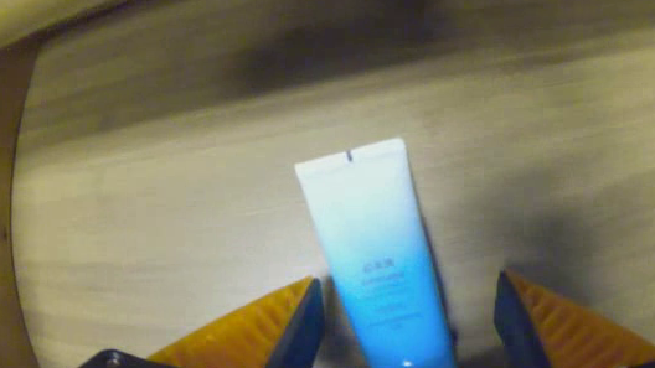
At what distance from the camera does point (572,133) appear? Give it in centimetres.
Answer: About 16 centimeters from the camera.
Could you estimate how far point (531,234) is from the camera? Give it in centimetres.
Answer: Roughly 15 centimeters.
From where this photo was taken, how far away is point (644,63)? Give it in centimetres.
Answer: 16 centimeters, roughly.
Tell me by how much point (320,63) is farther from the camera than point (543,82). Give it in centimetres.
Answer: It's 3 centimeters deeper.
Where along the depth axis is point (370,328), counting from the camera? Give it in centimetres.
Answer: It's about 14 centimeters away.
For this image, is point (178,200) less than 40 centimeters away from the camera?
Answer: Yes
